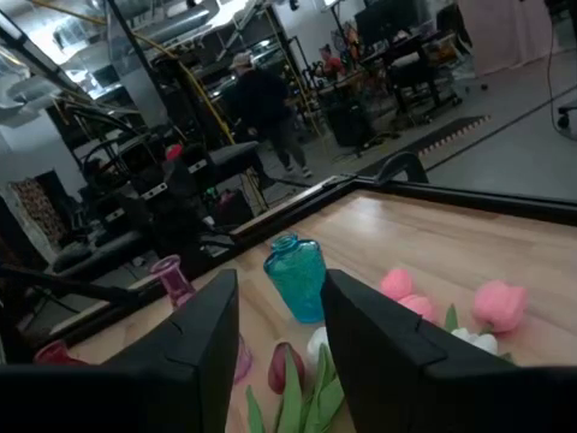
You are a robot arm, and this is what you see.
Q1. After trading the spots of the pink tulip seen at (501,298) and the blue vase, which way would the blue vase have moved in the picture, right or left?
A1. Right

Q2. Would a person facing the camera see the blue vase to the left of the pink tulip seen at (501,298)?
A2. No

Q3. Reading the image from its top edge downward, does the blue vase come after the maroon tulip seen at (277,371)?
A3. No

